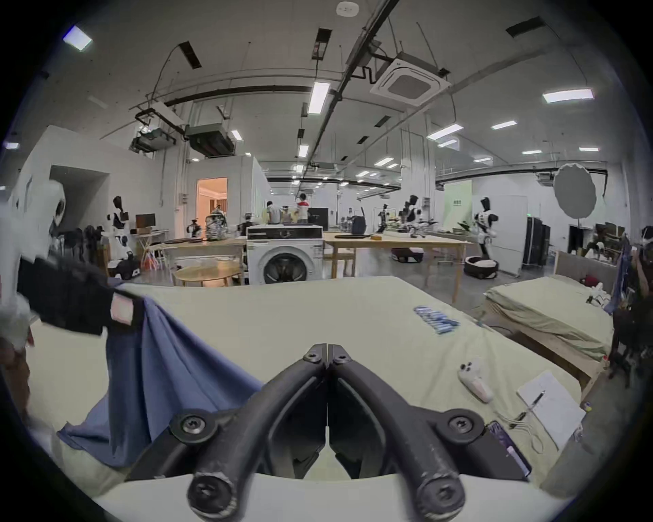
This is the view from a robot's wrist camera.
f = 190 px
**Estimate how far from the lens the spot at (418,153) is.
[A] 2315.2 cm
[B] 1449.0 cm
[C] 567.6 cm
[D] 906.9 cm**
[C]

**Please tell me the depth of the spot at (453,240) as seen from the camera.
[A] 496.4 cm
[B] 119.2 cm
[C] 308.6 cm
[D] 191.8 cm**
[D]

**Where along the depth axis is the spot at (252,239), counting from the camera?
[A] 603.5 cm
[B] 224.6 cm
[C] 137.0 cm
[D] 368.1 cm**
[C]

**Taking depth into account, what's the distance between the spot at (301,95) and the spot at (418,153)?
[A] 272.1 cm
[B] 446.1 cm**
[B]

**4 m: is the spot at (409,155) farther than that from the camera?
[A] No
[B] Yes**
[B]

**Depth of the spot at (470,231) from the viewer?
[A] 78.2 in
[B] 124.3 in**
[B]

